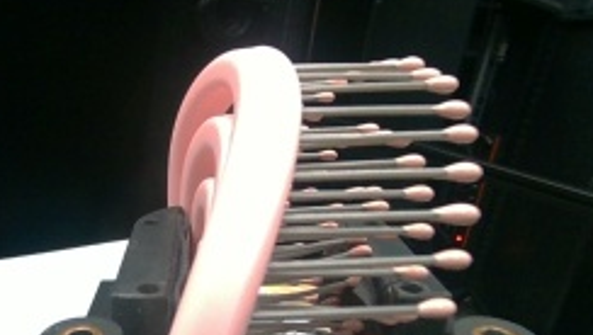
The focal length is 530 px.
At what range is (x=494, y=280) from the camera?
2.031m

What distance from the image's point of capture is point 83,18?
1.155 metres

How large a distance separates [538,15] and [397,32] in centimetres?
52.5

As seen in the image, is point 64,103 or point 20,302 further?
point 64,103

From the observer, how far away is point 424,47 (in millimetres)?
1565

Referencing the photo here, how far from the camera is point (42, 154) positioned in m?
1.166

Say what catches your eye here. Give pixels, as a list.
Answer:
- hairbrush [232, 253]

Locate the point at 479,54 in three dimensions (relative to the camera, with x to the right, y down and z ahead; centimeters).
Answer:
(57.3, -35.4, 183.9)

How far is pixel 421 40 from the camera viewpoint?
61.57 inches

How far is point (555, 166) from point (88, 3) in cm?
138.6

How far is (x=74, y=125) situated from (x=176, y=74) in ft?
1.011

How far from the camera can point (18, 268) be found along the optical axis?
50.8cm

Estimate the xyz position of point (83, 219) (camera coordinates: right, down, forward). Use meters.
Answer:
(-0.546, 0.133, 1.290)

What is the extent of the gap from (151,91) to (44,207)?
40.0cm

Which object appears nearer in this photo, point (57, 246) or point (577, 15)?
point (57, 246)

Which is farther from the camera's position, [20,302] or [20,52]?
[20,52]

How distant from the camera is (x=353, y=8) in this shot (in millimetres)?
1564

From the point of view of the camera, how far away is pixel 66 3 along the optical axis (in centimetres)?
111.8
